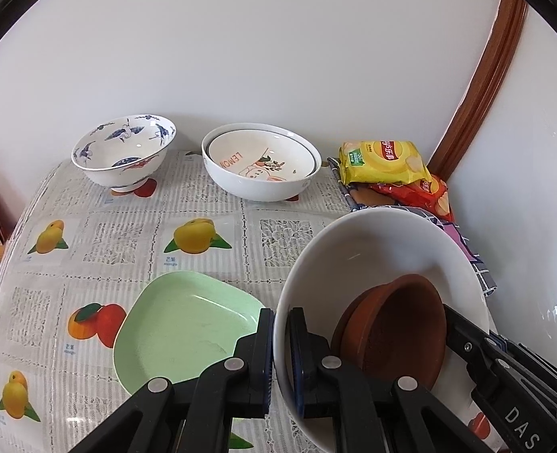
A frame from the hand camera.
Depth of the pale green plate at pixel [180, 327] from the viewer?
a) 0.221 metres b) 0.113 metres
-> a
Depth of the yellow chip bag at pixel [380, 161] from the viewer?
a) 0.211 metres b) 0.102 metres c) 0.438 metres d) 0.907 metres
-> c
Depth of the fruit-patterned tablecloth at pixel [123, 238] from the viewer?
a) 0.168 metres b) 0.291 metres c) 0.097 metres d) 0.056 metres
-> b
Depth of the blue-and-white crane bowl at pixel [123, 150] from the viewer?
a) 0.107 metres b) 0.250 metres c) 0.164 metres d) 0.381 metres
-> d
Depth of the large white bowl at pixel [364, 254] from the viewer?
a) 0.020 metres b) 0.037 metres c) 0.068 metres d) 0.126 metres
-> d
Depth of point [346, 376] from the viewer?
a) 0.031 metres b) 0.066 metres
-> b
